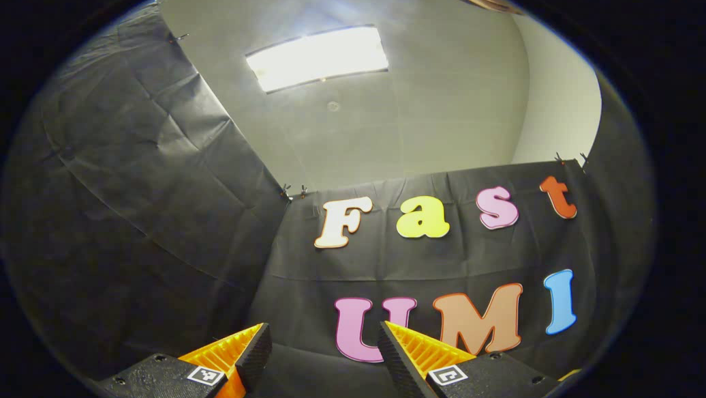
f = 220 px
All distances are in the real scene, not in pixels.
The distance of the spot at pixel [208, 273] from the spot at pixel [274, 160] is about 184 cm.
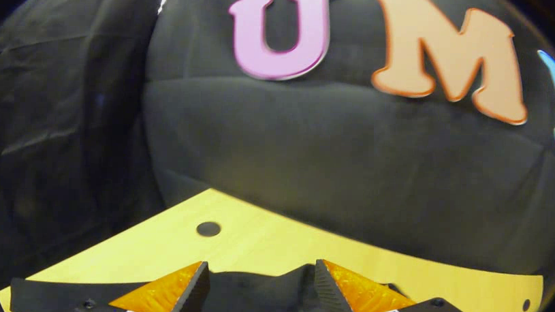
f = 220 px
The distance of the yellow wooden table seen at [265, 244] from the spot at pixel [183, 181] is about 53 cm.
